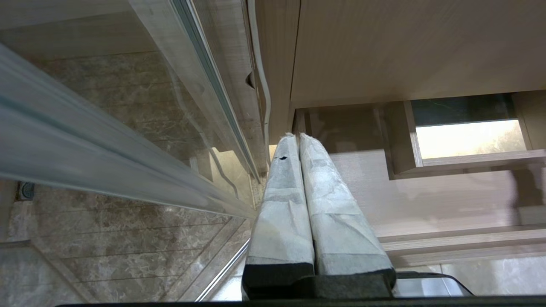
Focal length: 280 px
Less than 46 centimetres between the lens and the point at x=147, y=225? no
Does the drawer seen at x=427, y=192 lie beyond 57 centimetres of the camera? yes
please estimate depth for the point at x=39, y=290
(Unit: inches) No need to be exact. 34 inches
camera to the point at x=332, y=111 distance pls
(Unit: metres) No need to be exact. 0.76 metres
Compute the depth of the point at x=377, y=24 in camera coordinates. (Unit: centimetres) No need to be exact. 32 centimetres
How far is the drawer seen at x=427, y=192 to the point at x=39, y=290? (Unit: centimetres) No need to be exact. 120 centimetres
